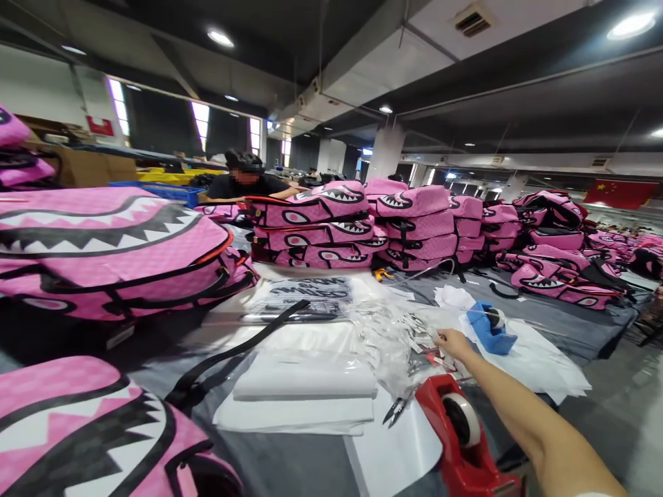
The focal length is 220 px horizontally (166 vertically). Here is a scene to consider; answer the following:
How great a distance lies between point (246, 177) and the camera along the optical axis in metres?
1.652

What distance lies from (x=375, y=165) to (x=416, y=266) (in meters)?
6.909

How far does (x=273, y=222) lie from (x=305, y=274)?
30.7 centimetres

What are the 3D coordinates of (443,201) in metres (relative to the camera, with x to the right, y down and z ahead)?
(0.544, -0.312, 0.971)

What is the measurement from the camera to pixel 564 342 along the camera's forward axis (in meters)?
0.571

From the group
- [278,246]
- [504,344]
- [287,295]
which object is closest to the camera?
[504,344]

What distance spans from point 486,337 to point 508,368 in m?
0.116

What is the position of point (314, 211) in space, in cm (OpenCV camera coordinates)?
(-5.4, -18.7, 88.5)

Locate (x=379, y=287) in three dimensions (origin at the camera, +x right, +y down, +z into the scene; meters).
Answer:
(0.196, 0.219, 0.889)

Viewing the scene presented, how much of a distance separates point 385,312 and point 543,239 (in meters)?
1.486

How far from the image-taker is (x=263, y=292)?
2.809ft

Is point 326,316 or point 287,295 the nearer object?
point 326,316

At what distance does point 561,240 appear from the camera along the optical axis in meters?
1.148

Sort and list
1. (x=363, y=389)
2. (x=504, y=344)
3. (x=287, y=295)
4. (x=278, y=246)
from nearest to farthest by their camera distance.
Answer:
(x=363, y=389)
(x=504, y=344)
(x=287, y=295)
(x=278, y=246)

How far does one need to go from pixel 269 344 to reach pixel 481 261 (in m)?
1.454

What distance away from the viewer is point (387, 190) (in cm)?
126.0

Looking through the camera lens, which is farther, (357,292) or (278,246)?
(278,246)

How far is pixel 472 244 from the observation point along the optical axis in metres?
1.208

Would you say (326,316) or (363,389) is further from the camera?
(326,316)

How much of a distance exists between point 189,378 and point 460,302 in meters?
0.818

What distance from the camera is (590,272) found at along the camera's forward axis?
1.022m

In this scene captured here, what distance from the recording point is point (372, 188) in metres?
1.293

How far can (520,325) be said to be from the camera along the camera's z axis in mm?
648
